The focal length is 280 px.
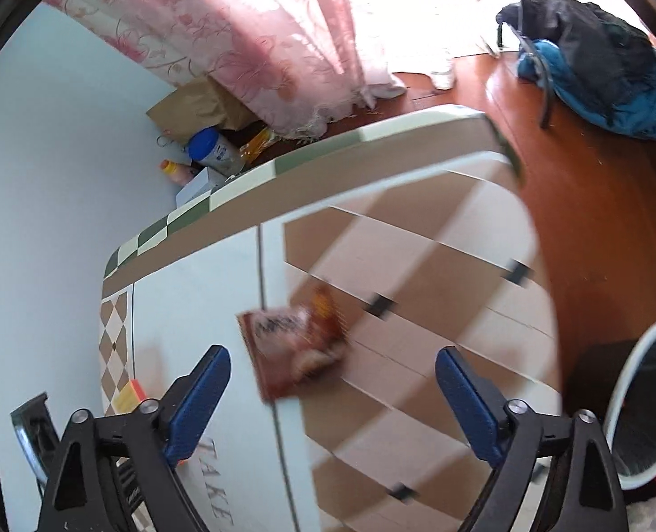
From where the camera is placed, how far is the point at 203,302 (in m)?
0.190

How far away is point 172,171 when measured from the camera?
2.654 feet

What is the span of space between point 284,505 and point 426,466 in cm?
9.3

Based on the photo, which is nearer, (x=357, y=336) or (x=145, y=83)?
(x=357, y=336)

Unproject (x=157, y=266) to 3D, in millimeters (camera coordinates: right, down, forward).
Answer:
(-169, -1, 237)

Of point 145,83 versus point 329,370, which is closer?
point 329,370

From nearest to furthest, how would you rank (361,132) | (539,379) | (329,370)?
(539,379), (329,370), (361,132)

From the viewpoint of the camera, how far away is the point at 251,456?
0.140 m

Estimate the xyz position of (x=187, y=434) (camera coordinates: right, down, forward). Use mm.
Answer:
(-45, 53, 67)

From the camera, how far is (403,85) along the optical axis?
0.686m

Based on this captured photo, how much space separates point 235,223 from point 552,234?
23.74 inches

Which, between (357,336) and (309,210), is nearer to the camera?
(357,336)

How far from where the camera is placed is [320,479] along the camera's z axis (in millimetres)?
120

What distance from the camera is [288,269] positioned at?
0.534 feet

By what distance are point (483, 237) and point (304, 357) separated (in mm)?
105

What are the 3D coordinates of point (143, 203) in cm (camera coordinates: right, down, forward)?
(-60.4, -20.7, 74.5)

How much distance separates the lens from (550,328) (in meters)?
0.095

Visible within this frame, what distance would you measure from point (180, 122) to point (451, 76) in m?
0.890

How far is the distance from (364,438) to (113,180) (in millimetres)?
925

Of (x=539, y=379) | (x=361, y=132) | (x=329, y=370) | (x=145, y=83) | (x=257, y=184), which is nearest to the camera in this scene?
(x=539, y=379)

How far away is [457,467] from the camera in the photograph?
9.4 centimetres

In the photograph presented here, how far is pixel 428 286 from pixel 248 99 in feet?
2.392

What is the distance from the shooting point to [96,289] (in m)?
0.565
